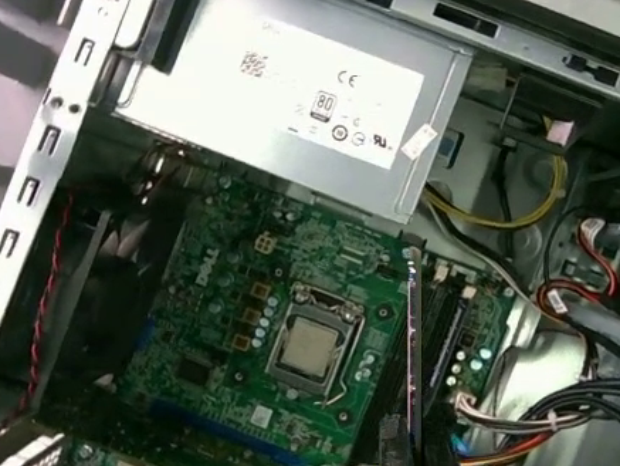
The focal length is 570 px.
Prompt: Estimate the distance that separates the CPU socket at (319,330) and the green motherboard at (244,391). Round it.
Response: 0.07m

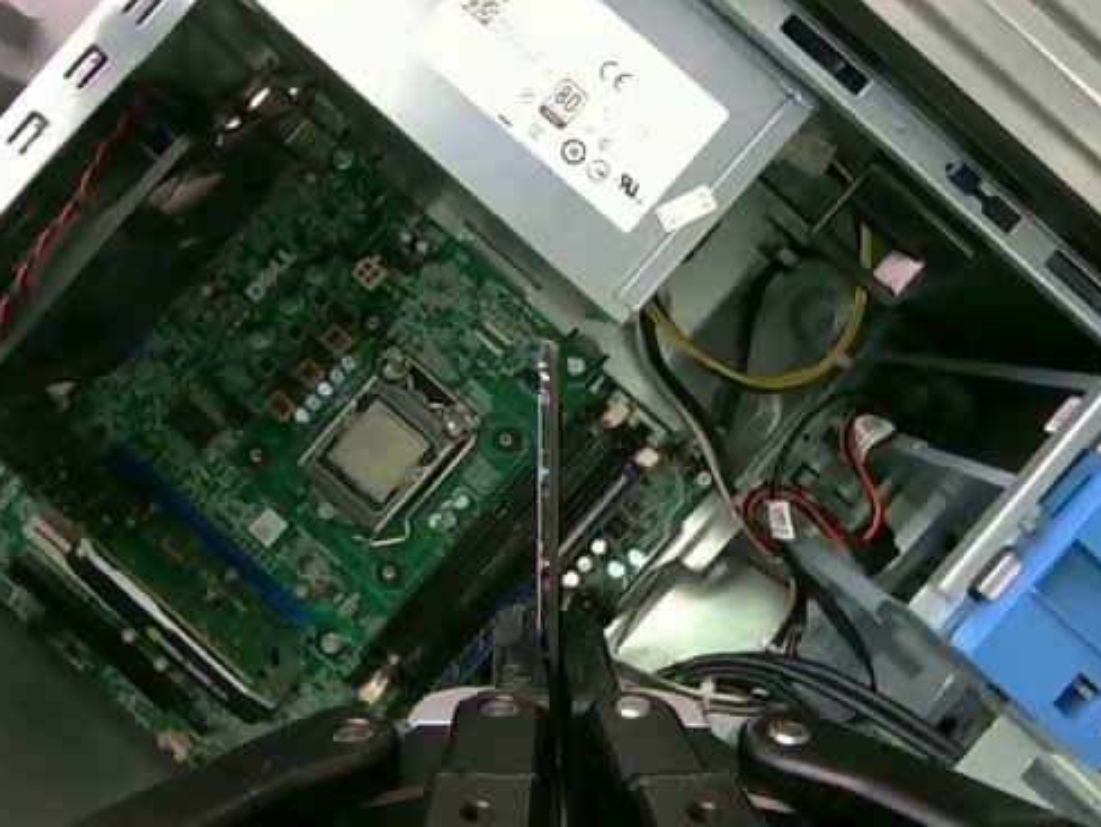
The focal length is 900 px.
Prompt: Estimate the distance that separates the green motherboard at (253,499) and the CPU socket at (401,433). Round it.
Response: 0.07m

